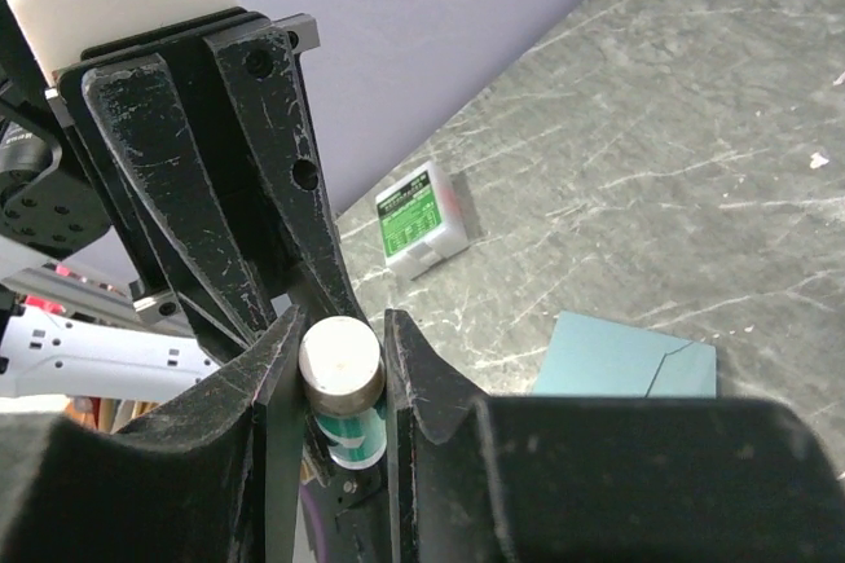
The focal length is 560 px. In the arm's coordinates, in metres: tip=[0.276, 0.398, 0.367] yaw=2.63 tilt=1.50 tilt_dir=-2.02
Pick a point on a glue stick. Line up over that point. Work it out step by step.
Glue stick: at (340, 350)
Spot straight below the gripper: (716, 508)
Error right in the image ≈ 0.014 m (as if seen from straight overhead; perspective puts the point's pixel left of the landing spot)
Error up in the image ≈ -0.019 m (as if seen from straight overhead; perspective puts the point's pixel above the landing spot)
Image right, in the arm's axes = (cos(yaw), sin(yaw)) = (cos(2.63), sin(2.63)) = (-0.872, 0.490)
Image up, in the arm's axes = (-sin(yaw), cos(yaw)) = (-0.490, -0.872)
Move = error right × image right + error up × image up = 0.014 × (-0.872, 0.490) + (-0.019) × (-0.490, -0.872) = (-0.003, 0.023) m
Goal = tip + move = (0.276, 0.398) + (-0.003, 0.023) = (0.273, 0.421) m
Length of the move = √((-0.003)² + 0.023²) = 0.023 m
Lined up to begin with (within 0.02 m)? 0.023 ≥ 0.02, so no
